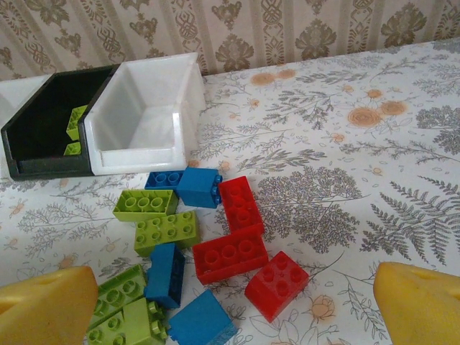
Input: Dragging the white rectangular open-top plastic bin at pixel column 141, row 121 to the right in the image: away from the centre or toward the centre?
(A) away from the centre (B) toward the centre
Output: (B)
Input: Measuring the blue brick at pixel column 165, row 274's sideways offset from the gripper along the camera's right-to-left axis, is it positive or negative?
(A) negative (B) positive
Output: (B)
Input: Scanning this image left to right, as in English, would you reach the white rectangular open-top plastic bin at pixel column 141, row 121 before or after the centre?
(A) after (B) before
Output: (B)
